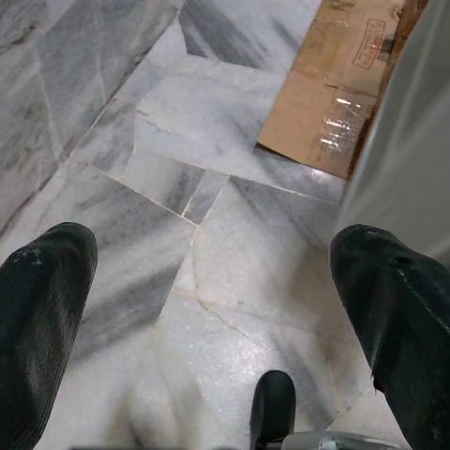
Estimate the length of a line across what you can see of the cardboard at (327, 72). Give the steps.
Physical size ≈ 21.7 cm
Edge pixels: (294, 60), (379, 91)
Size in the image = √((379 − 294)² + (91 − 60)²) = 90 px
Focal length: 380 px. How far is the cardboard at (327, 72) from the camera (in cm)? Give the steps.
Distance from the camera = focal length × physical size ÷ size in the image = 380 × 21.7 ÷ 90 = 91.6 cm
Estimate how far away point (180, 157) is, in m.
0.866
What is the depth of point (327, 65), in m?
0.944
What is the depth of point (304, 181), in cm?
82.0
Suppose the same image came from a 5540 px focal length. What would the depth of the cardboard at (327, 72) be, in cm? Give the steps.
Distance from the camera = focal length × physical size ÷ size in the image = 5540 × 21.7 ÷ 90 = 1335.8 cm
